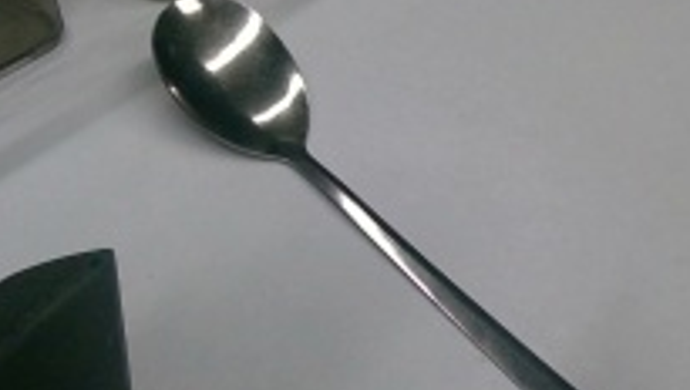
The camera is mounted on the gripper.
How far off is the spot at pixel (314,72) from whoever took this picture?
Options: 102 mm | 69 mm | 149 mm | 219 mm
219 mm

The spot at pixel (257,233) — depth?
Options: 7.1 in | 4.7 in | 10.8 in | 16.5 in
7.1 in

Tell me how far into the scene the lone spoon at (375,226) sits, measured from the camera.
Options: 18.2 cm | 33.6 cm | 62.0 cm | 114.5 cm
18.2 cm

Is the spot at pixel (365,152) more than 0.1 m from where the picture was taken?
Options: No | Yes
Yes

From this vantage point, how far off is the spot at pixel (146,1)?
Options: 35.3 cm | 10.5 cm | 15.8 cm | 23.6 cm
23.6 cm

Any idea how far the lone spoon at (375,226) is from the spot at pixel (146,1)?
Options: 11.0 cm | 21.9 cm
11.0 cm

